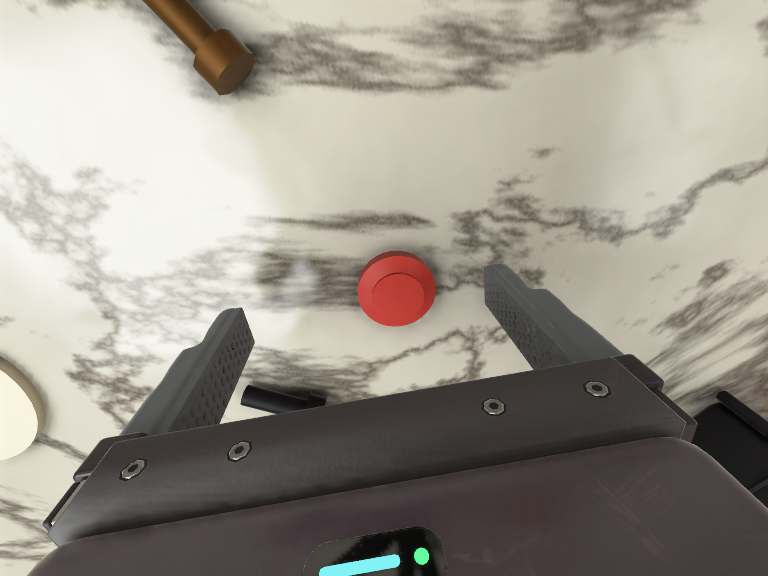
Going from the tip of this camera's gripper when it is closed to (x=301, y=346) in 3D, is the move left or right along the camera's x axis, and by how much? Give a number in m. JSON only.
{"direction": "left", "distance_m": 0.039}

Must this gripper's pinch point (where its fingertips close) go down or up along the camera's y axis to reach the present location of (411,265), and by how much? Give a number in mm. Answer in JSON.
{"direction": "up", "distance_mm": 19}

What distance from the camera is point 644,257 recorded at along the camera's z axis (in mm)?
187

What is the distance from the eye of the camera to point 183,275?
0.576ft

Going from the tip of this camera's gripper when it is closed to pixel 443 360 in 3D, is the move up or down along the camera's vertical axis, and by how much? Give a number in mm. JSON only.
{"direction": "down", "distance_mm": 35}

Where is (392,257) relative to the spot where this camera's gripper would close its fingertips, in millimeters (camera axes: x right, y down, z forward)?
(12, -23, 6)

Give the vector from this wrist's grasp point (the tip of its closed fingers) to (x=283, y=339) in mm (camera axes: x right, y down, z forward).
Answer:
(-48, 21, 31)

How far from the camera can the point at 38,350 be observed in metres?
0.188

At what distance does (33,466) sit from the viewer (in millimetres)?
223

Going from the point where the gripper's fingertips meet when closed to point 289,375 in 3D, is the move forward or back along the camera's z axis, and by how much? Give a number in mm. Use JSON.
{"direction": "forward", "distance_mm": 42}

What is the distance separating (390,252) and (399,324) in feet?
0.127

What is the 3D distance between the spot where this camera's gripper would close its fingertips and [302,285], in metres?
0.040

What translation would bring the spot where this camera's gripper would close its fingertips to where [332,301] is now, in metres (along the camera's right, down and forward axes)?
(-0.020, -0.001, 0.023)

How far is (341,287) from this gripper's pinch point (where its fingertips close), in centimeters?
2.6

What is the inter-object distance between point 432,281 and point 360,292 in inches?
1.45

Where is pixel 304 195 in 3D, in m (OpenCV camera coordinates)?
(-0.037, -0.043, 0.163)

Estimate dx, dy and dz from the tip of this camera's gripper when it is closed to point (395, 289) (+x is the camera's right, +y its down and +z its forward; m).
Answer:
(0.014, -0.007, 0.007)

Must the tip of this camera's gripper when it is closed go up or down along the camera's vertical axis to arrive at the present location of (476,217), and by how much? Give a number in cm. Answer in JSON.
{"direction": "up", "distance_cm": 4.3}

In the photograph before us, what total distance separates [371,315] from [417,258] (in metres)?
0.038

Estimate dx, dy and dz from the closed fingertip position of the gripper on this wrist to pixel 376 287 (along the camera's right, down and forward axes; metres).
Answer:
(0.004, -0.008, 0.006)
